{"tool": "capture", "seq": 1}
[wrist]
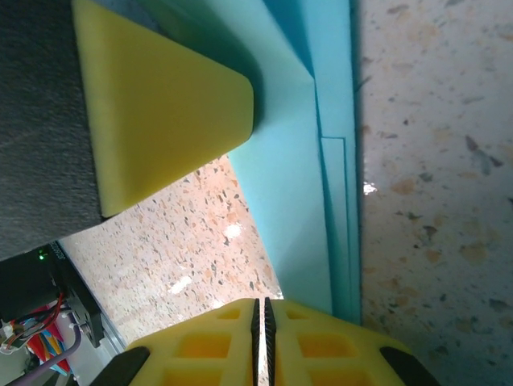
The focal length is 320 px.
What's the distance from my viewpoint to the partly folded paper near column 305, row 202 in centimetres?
Approximately 7.6 cm
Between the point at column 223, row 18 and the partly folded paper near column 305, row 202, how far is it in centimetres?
Approximately 4.6 cm
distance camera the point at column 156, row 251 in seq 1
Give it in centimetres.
Approximately 15.7 cm
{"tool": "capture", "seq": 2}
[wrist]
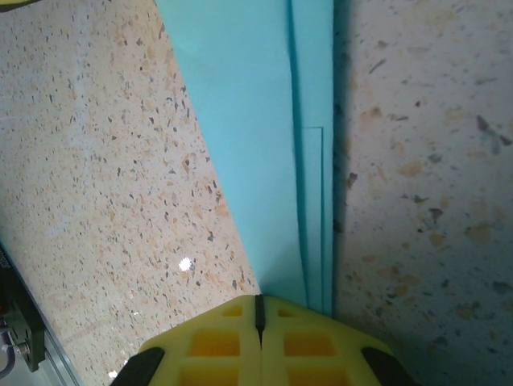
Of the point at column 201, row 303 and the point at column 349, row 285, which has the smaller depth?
The point at column 349, row 285
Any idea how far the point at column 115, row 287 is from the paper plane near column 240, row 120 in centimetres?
Approximately 12.3 cm
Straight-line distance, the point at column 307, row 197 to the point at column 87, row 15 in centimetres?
Approximately 12.2 cm
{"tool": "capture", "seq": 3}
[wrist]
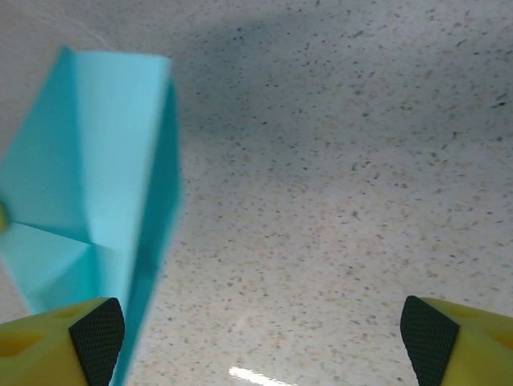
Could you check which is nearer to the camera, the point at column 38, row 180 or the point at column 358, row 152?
The point at column 38, row 180
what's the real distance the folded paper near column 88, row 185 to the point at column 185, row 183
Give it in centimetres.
Approximately 13.4 cm
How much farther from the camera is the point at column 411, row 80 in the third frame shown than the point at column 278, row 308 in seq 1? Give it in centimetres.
12.2 cm
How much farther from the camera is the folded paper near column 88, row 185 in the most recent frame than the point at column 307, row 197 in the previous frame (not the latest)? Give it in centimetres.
7.8 cm
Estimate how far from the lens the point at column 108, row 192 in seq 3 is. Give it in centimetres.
Approximately 14.9 cm
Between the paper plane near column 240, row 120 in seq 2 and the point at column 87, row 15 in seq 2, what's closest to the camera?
The paper plane near column 240, row 120 in seq 2
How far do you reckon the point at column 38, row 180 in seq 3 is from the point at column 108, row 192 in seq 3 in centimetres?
Approximately 3.4 cm
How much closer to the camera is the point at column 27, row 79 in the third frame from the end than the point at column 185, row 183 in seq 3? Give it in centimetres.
24.1 cm
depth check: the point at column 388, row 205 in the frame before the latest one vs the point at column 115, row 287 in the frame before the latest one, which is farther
The point at column 115, row 287 in the frame before the latest one
